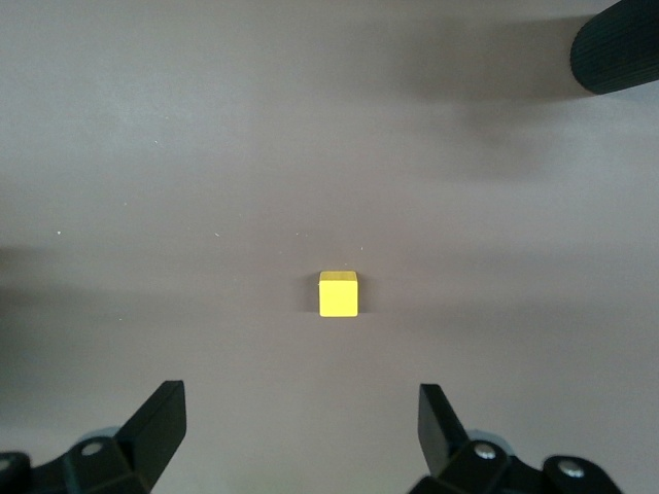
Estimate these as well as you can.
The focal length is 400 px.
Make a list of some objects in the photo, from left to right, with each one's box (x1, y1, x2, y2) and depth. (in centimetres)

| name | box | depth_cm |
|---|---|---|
| yellow cube | [319, 271, 358, 317] | 51.3 |
| dark green cylinder | [570, 0, 659, 94] | 40.5 |

